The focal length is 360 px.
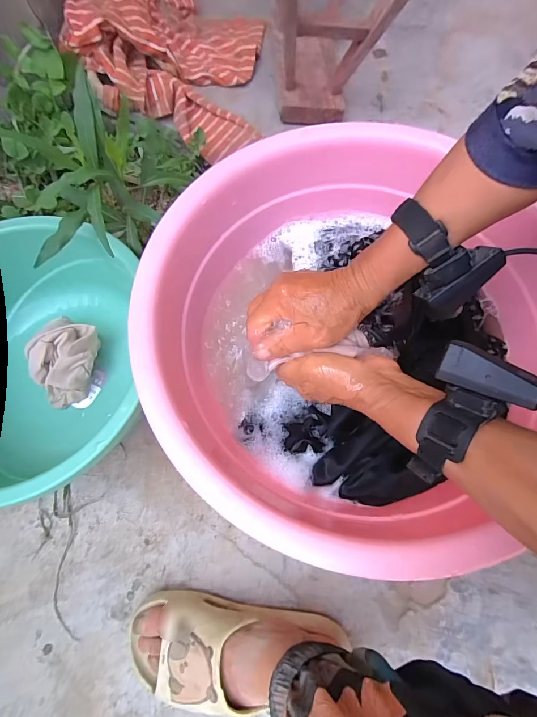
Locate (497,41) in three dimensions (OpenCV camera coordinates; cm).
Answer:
(48.3, -66.6, 76.7)

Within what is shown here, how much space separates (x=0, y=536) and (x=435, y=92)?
3.517 feet

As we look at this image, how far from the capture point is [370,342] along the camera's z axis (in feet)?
1.16

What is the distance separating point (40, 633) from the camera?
44.2 centimetres

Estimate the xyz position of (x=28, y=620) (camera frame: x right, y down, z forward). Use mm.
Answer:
(-296, 321, 448)

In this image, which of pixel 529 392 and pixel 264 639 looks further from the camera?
pixel 264 639

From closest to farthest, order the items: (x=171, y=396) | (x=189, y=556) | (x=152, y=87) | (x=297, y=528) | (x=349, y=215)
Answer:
(x=297, y=528) < (x=171, y=396) < (x=189, y=556) < (x=349, y=215) < (x=152, y=87)

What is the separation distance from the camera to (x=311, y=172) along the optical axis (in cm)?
47.6

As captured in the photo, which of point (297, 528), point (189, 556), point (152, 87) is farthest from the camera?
point (152, 87)

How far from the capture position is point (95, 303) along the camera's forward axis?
55.7 centimetres

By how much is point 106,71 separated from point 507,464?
810mm

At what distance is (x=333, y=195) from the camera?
0.51 m

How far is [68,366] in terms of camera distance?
0.48m

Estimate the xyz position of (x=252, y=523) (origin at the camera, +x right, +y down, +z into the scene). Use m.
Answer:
(-0.013, 0.136, 0.299)

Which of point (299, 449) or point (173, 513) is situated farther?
point (173, 513)

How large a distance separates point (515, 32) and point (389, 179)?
0.64 m

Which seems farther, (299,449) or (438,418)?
(299,449)

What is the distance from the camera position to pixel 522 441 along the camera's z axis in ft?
0.81

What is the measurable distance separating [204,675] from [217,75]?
91.0 centimetres

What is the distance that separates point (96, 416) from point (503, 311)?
56.9cm

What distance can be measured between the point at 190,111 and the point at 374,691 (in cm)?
82.0

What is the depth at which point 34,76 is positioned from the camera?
1.964ft

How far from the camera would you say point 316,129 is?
0.45m
